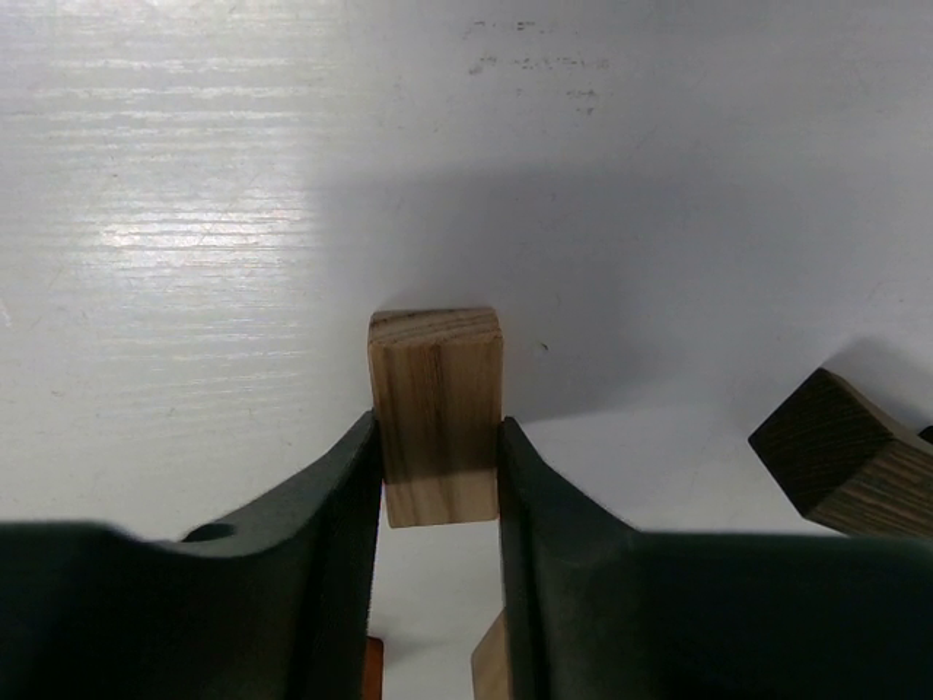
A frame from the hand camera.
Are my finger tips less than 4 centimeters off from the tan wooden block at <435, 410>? yes
